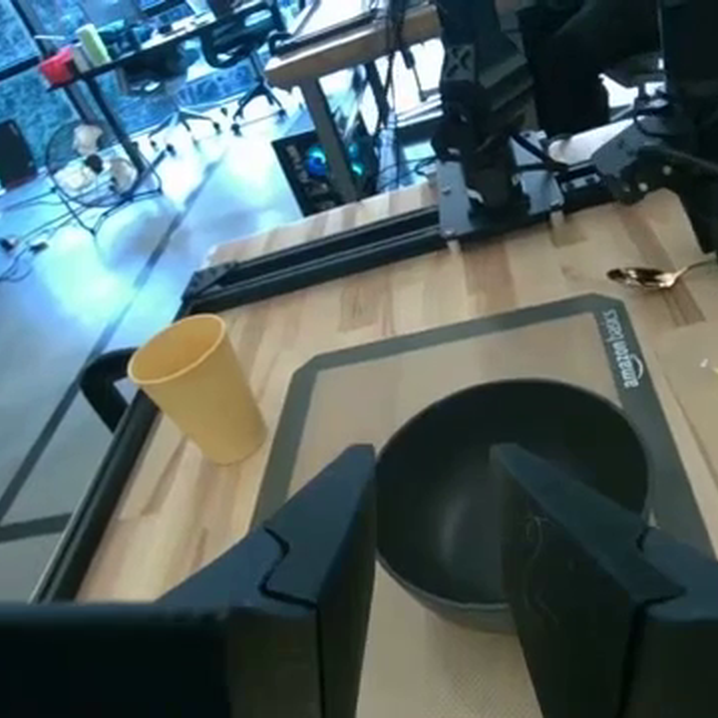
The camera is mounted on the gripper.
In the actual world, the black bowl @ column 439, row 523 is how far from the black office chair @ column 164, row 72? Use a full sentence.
A straight line from the black bowl @ column 439, row 523 to the black office chair @ column 164, row 72 would be 4.280 m long.
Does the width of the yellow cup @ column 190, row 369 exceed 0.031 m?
yes
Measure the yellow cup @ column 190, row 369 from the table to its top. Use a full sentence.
As it sits, the yellow cup @ column 190, row 369 is 0.103 m tall.
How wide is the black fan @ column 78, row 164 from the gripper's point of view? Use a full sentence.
The estimated width of the black fan @ column 78, row 164 is 0.403 m.
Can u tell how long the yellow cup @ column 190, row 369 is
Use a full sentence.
Taking its longest dimension, the yellow cup @ column 190, row 369 measures about 0.121 m.
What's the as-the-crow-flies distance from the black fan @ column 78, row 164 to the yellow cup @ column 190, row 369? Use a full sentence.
The black fan @ column 78, row 164 and the yellow cup @ column 190, row 369 sit about 4.223 m from each other.
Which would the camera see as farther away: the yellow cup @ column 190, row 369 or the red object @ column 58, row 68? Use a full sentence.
As for the yellow cup @ column 190, row 369 and the red object @ column 58, row 68, the farther away is the red object.
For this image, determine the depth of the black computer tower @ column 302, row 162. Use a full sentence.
In camera coordinates, the black computer tower @ column 302, row 162 has a depth of 2.511 m.
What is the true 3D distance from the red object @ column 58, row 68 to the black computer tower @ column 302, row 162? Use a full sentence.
The segment joining the red object @ column 58, row 68 and the black computer tower @ column 302, row 162 has a length of 2.258 m.
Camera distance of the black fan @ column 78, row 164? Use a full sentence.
The black fan @ column 78, row 164 is at a depth of 4.090 m.
